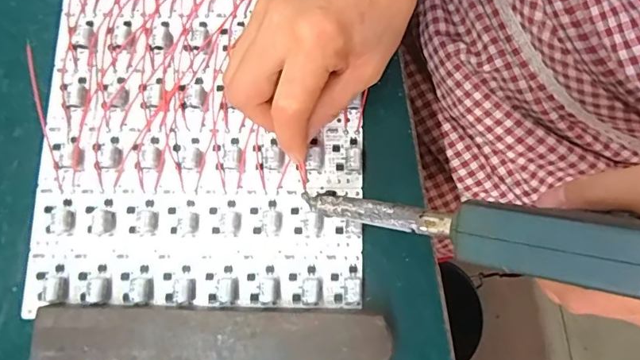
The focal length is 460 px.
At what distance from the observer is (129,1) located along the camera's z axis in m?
0.319

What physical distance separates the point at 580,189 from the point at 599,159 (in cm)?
16.5

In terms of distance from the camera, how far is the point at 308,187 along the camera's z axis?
296 mm

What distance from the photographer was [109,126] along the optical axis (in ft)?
1.023

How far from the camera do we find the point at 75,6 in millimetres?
326

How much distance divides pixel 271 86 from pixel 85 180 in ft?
0.474

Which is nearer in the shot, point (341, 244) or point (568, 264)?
point (568, 264)

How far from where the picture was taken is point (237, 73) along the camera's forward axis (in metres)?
0.250

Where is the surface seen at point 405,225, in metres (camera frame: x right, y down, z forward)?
(0.043, 0.022, 0.229)

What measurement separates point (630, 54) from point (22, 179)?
375 millimetres

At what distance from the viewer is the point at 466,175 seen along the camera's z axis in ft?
1.256

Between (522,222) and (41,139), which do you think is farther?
(41,139)

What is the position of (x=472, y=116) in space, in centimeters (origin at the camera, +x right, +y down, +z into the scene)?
(12.4, -5.1, 36.6)

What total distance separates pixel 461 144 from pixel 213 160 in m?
0.206

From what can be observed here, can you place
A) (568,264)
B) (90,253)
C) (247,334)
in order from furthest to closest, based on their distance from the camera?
(90,253), (247,334), (568,264)

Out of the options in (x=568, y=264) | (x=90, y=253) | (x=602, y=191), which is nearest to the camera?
(x=568, y=264)

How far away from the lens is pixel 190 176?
30.2 centimetres

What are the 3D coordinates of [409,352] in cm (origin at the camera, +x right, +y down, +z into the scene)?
(5.4, 10.2, 27.7)

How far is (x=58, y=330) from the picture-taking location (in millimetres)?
281

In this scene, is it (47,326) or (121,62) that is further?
(121,62)

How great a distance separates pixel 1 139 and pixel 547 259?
0.332 m

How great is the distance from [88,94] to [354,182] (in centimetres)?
18.0

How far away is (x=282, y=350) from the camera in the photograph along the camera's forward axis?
267 millimetres
